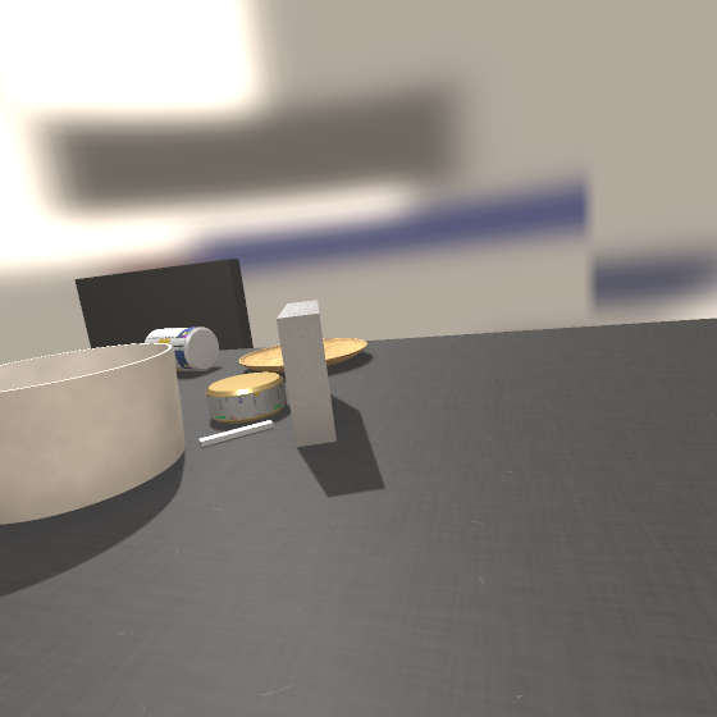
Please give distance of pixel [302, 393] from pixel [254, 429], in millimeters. roughly 88 mm
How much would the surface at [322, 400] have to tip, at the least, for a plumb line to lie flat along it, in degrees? roughly 0°
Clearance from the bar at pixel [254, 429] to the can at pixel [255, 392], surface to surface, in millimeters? roughly 23 mm
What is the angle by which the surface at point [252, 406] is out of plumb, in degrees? roughly 0°
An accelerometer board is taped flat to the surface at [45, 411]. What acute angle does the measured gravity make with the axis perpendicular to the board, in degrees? roughly 88°
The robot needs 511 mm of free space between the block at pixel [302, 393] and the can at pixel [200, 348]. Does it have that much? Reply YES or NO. NO
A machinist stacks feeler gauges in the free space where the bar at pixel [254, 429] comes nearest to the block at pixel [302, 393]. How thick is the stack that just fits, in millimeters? roughly 24 mm
